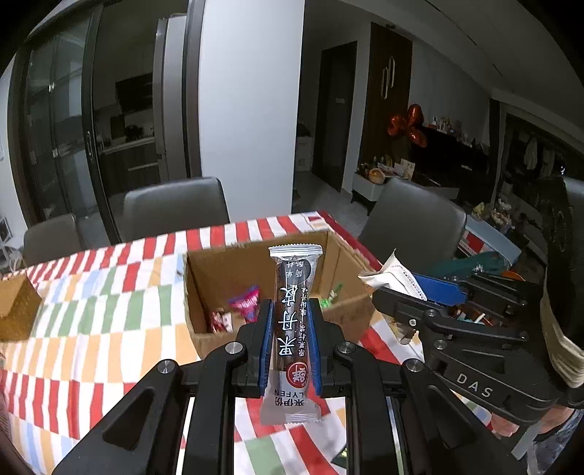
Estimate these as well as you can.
- If I'm looking through this camera, how far away is the long dark snack bar located at [292, 322]? [m] Digits only.
= 0.114
- I want to know how far the surface at [164, 365] is from the pink packet located at [246, 301]. [m] Digits only.
= 0.292
- depth check: the surface at [346, 198] beyond the pink packet located at [246, 301]? True or false?
= true
- Measure the open cardboard box located at [215, 267] to the long dark snack bar located at [292, 322], straight line. [m] Digits only.
= 0.232
